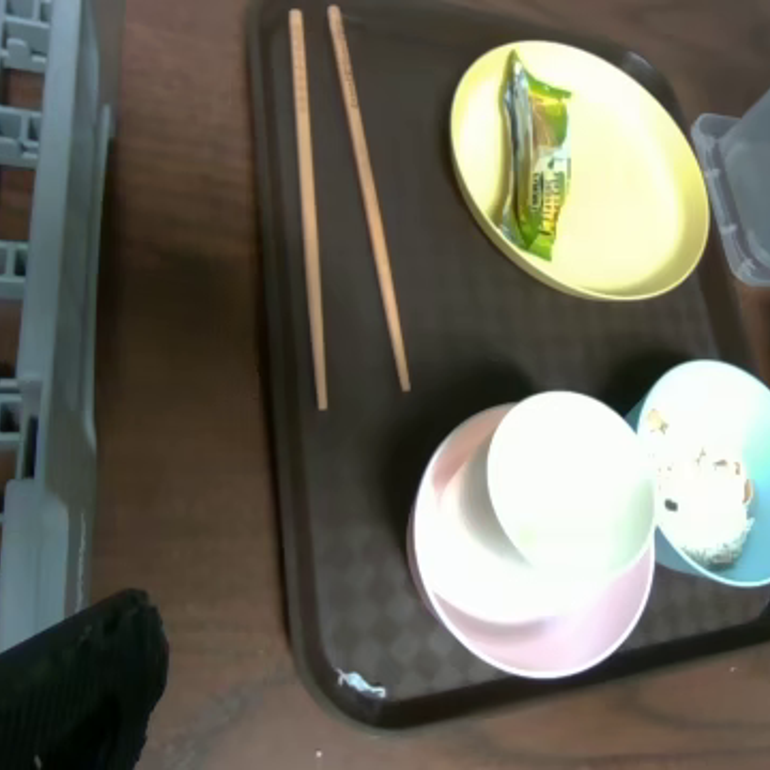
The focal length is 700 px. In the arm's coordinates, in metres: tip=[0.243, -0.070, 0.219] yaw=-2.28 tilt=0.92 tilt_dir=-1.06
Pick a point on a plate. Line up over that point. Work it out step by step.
Plate: at (636, 212)
Going straight down, the gripper lands at: (248, 654)
Gap right in the image ≈ 0.210 m
Gap up in the image ≈ 0.274 m
Image right, in the arm's axes = (cos(yaw), sin(yaw)) = (cos(-2.28), sin(-2.28)) = (-0.651, -0.759)
Image up, in the arm's axes = (-sin(yaw), cos(yaw)) = (0.759, -0.651)
Move = gap right × image right + gap up × image up = 0.210 × (-0.651, -0.759) + 0.274 × (0.759, -0.651) = (0.071, -0.338) m
New position = tip + move = (0.243, -0.070) + (0.071, -0.338) = (0.314, -0.408) m
Length of the move = √(0.071² + (-0.338)²) = 0.345 m
Already lined up (within 0.02 m)? 0.345 ≥ 0.02, so no
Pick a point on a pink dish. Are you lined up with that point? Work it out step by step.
Pink dish: at (546, 649)
Going straight down, the gripper lands at: (248, 654)
Gap right in the image ≈ 0.122 m
Gap up in the image ≈ 0.003 m
Image right, in the arm's axes = (cos(yaw), sin(yaw)) = (cos(-2.28), sin(-2.28)) = (-0.651, -0.759)
Image up, in the arm's axes = (-sin(yaw), cos(yaw)) = (0.759, -0.651)
Move = gap right × image right + gap up × image up = 0.122 × (-0.651, -0.759) + 0.003 × (0.759, -0.651) = (-0.077, -0.095) m
New position = tip + move = (0.243, -0.070) + (-0.077, -0.095) = (0.166, -0.165) m
Length of the move = √((-0.077)² + (-0.095)²) = 0.122 m
Lined up (within 0.02 m)? 0.122 ≥ 0.02, so no
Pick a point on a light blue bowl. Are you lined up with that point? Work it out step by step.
Light blue bowl: at (709, 396)
Going straight down, the gripper lands at: (248, 654)
Gap right in the image ≈ 0.239 m
Gap up in the image ≈ 0.144 m
Image right, in the arm's axes = (cos(yaw), sin(yaw)) = (cos(-2.28), sin(-2.28)) = (-0.651, -0.759)
Image up, in the arm's axes = (-sin(yaw), cos(yaw)) = (0.759, -0.651)
Move = gap right × image right + gap up × image up = 0.239 × (-0.651, -0.759) + 0.144 × (0.759, -0.651) = (-0.046, -0.275) m
New position = tip + move = (0.243, -0.070) + (-0.046, -0.275) = (0.197, -0.345) m
Length of the move = √((-0.046)² + (-0.275)²) = 0.279 m
Lined up (within 0.02 m)? 0.279 ≥ 0.02, so no
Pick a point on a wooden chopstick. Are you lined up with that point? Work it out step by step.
Wooden chopstick: at (394, 334)
Going straight down, the gripper lands at: (248, 654)
Gap right in the image ≈ 0.053 m
Gap up in the image ≈ 0.155 m
Image right, in the arm's axes = (cos(yaw), sin(yaw)) = (cos(-2.28), sin(-2.28)) = (-0.651, -0.759)
Image up, in the arm's axes = (-sin(yaw), cos(yaw)) = (0.759, -0.651)
Move = gap right × image right + gap up × image up = 0.053 × (-0.651, -0.759) + 0.155 × (0.759, -0.651) = (0.083, -0.141) m
New position = tip + move = (0.243, -0.070) + (0.083, -0.141) = (0.326, -0.211) m
Length of the move = √(0.083² + (-0.141)²) = 0.164 m
Lined up (within 0.02 m)? 0.164 ≥ 0.02, so no
